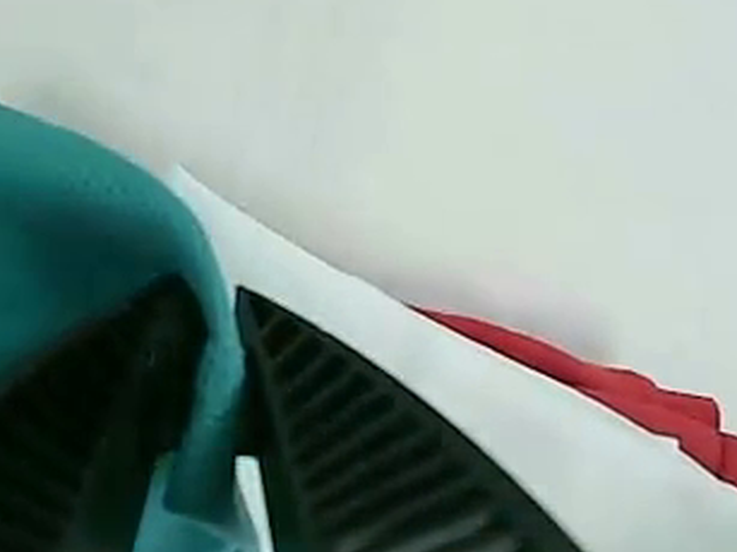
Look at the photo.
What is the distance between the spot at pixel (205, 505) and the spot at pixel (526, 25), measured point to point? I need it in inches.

7.6

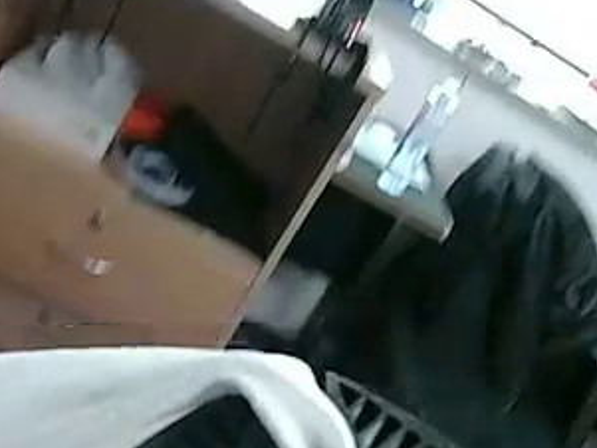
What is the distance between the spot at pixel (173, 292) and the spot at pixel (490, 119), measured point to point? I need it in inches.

52.3

